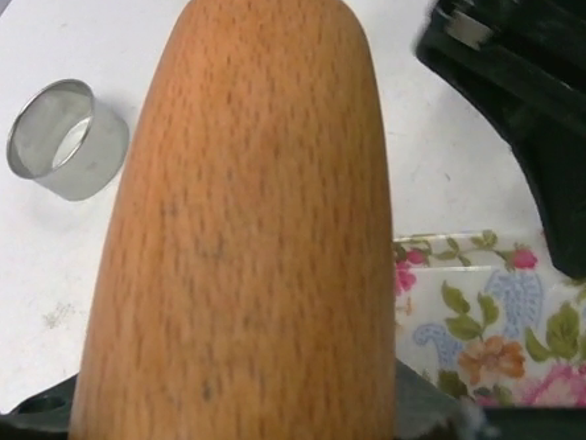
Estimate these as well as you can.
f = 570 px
Q1. Estimate the camera's range to the point at (209,291). Answer in centimetres.
A1. 6.0 cm

Q2. Which one is closer to the lens, the point at (325,66) or the point at (324,435), in this image?
A2. the point at (324,435)

Q3. Which is nearer to the camera, would you say: the point at (81,5) or the point at (219,61)?
A3. the point at (219,61)

Q4. distance the point at (81,5) and the point at (33,50)
Answer in centimetres.
A4. 5.3 cm

